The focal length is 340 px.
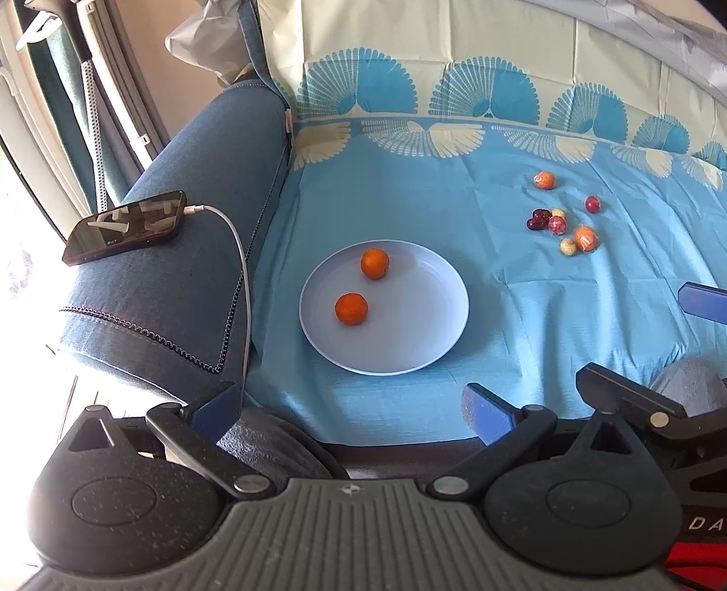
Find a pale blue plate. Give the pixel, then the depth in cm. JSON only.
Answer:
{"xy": [423, 337], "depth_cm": 38.1}

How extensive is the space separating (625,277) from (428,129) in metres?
0.514

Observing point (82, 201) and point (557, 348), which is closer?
point (557, 348)

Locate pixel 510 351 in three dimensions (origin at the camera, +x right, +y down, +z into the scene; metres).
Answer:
(0.183, 0.056, 0.365)

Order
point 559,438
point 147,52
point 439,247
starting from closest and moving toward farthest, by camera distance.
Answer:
point 559,438, point 439,247, point 147,52

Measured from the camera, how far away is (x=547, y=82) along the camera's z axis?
1.877ft

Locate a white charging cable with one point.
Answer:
[247, 297]

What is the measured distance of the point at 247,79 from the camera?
646mm

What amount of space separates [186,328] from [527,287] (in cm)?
41.4

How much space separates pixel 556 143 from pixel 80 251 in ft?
2.988

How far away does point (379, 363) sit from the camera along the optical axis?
368 millimetres

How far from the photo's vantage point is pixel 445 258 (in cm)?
46.2

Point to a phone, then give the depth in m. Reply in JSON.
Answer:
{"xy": [125, 227], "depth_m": 0.307}

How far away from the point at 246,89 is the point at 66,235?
2.495ft

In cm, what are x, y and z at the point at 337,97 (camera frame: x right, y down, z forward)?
(-3.6, -45.1, 64.1)

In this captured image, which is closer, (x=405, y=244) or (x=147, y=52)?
(x=405, y=244)

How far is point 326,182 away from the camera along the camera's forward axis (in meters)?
0.594

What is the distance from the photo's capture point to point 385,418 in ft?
1.121

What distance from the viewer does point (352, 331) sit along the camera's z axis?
39.5cm

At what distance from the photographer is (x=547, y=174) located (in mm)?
517
